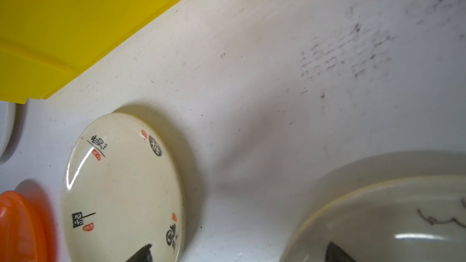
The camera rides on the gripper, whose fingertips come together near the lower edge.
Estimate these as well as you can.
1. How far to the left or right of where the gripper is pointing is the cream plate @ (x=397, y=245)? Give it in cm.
Right by 8.1 centimeters.
